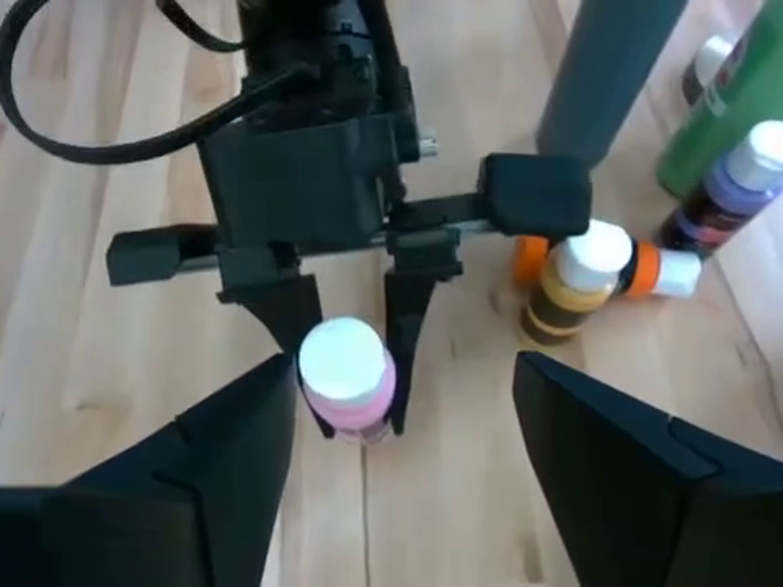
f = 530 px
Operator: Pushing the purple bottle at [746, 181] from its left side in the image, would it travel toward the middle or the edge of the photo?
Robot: the edge
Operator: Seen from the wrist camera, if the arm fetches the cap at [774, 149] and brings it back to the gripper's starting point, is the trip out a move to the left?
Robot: no
